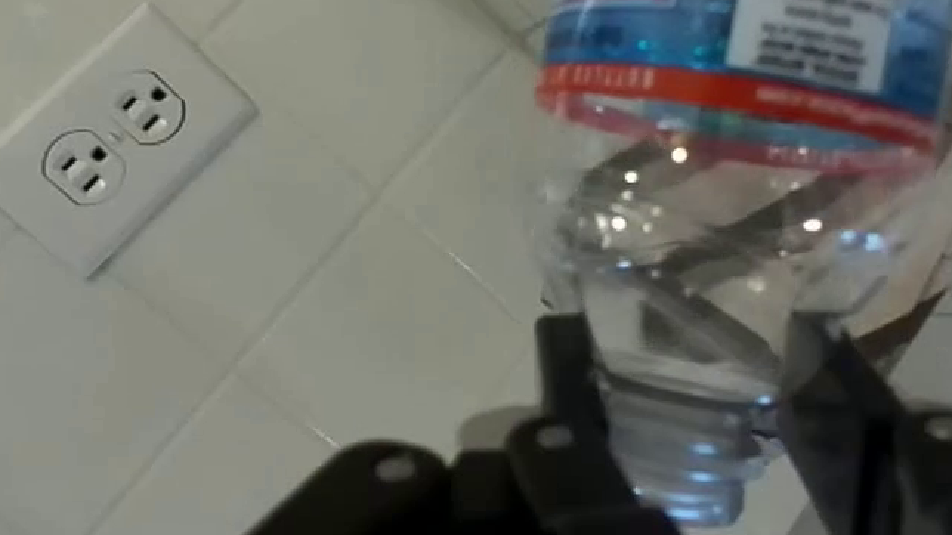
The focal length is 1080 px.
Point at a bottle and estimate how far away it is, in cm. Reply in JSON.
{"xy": [753, 28], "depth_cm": 13.4}
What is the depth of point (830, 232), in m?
0.142
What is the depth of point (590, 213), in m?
0.152
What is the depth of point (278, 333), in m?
0.506
